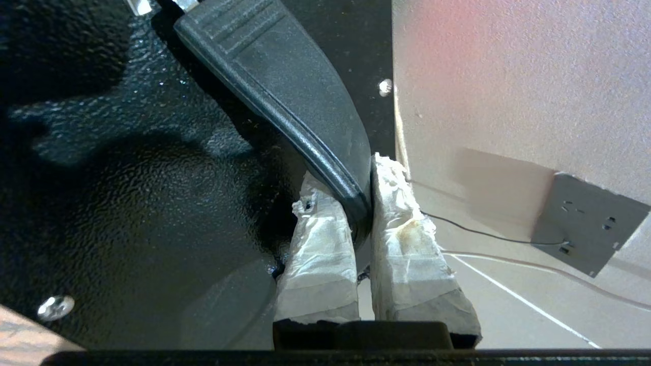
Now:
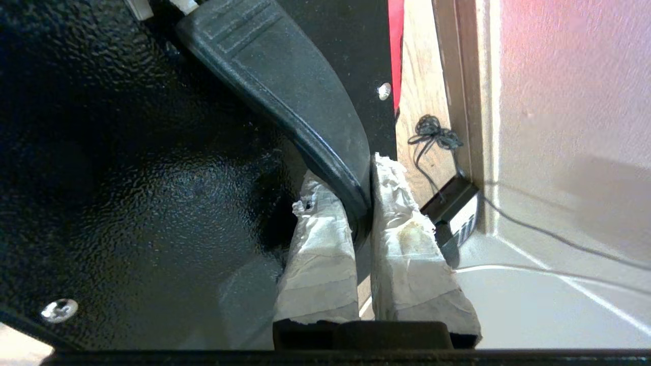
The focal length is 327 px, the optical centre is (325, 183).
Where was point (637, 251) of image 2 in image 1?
[512, 232]
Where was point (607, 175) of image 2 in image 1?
[479, 164]
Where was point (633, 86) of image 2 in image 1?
[477, 88]
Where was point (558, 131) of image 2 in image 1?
[441, 128]
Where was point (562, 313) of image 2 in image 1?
[471, 298]
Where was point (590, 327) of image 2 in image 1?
[492, 308]
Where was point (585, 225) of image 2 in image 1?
[476, 213]
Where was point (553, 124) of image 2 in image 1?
[436, 122]
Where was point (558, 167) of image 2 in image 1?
[447, 160]
